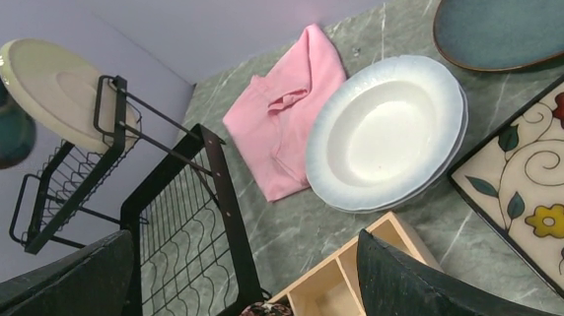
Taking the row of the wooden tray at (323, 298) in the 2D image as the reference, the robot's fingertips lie above it.
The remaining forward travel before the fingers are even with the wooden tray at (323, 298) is 5.0in.
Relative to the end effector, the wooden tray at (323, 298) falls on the right.
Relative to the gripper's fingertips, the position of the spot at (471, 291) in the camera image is lower.
